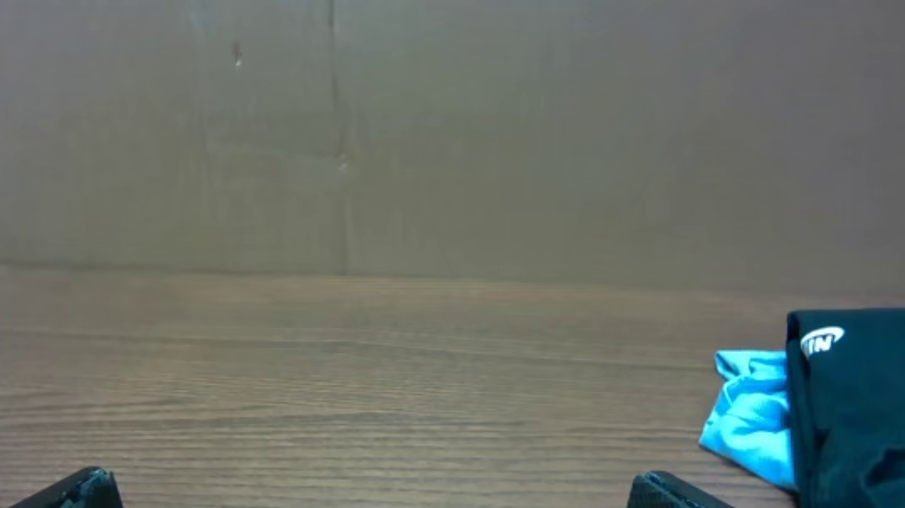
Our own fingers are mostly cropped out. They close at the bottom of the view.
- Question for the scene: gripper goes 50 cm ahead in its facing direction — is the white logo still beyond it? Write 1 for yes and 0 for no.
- 0
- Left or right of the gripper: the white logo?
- The white logo? right.
